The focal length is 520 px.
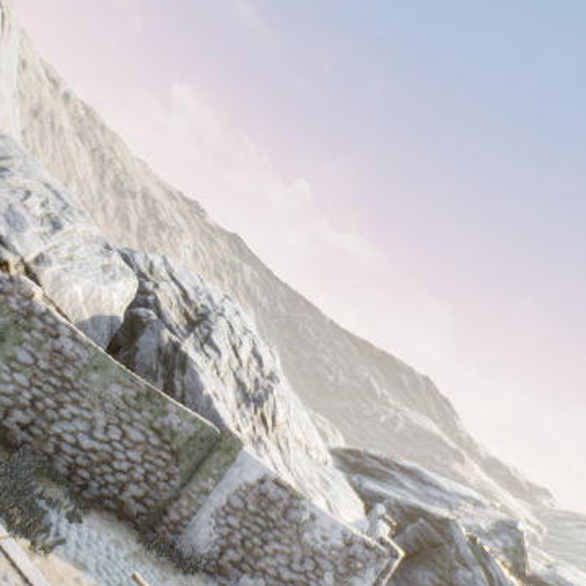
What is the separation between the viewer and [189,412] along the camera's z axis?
13043mm

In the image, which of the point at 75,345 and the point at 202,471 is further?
the point at 202,471

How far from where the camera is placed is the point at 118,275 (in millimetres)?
16373

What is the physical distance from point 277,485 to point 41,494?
19.3 feet

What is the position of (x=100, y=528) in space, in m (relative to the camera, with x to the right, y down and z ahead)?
(-4.35, 5.19, 11.62)

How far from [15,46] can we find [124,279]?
228 ft

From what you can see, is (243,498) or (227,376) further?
(227,376)

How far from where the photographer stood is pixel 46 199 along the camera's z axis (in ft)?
52.4

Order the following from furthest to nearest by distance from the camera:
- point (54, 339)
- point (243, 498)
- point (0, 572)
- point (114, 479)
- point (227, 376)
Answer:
point (227, 376) > point (243, 498) > point (114, 479) > point (54, 339) > point (0, 572)

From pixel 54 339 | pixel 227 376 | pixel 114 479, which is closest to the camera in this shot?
pixel 54 339

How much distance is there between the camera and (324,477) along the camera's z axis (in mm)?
24286

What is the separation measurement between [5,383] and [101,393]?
2.14 meters

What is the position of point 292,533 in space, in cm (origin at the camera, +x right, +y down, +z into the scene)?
(-12, 628, 1430)

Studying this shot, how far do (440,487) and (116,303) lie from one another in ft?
81.7

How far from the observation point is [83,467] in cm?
1226

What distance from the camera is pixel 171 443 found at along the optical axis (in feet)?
42.4

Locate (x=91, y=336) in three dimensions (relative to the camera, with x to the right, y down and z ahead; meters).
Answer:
(-5.99, 1.24, 15.00)

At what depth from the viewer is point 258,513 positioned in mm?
13909

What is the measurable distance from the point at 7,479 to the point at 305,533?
773 centimetres

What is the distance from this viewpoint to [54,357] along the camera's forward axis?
11780 millimetres

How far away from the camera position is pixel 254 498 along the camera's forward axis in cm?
1384

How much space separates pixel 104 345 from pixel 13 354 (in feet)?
13.5

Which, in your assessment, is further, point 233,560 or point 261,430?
point 261,430
